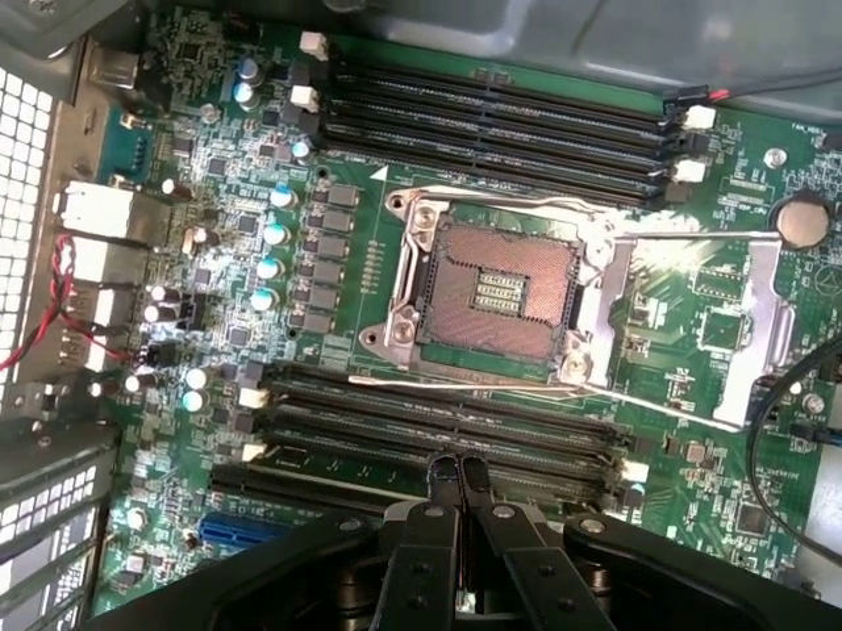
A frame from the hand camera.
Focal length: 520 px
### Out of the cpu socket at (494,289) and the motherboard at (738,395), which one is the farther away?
the cpu socket

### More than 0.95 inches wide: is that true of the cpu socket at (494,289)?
yes

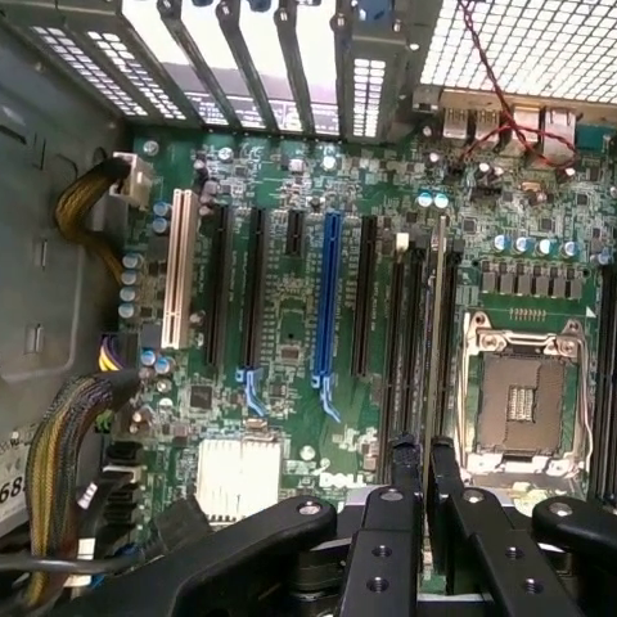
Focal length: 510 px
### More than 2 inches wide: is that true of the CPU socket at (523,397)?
yes

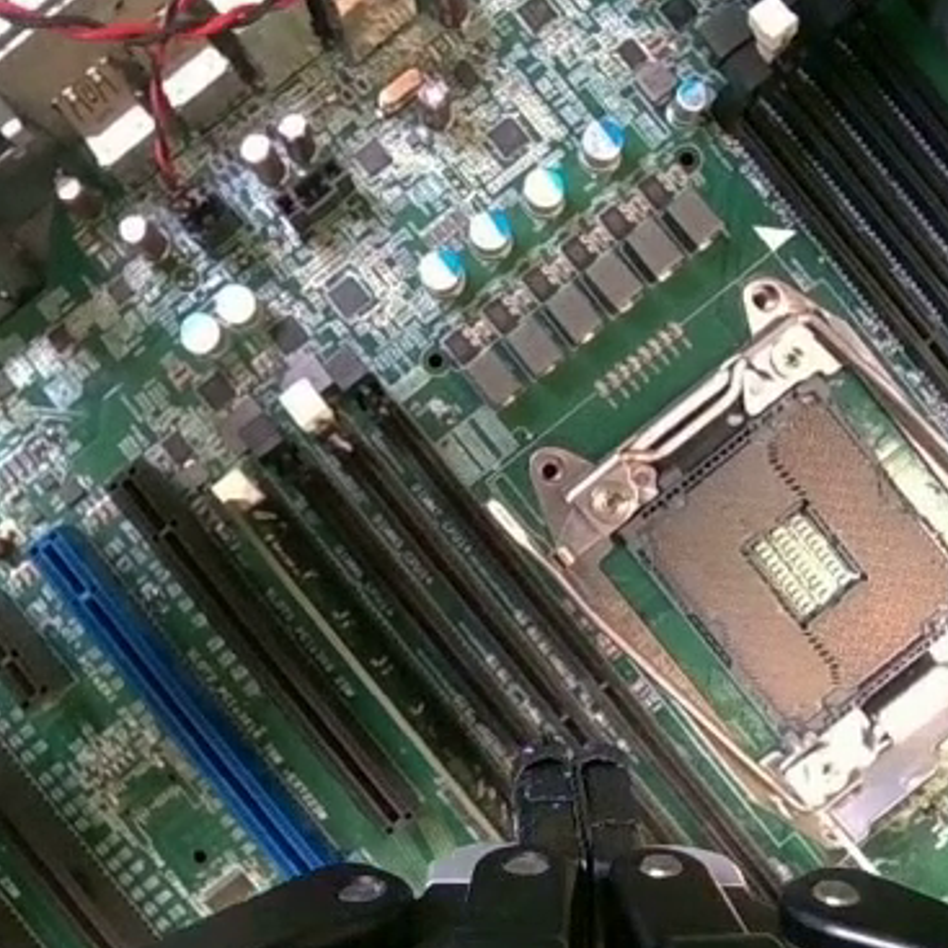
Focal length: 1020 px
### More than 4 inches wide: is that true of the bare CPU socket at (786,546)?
no

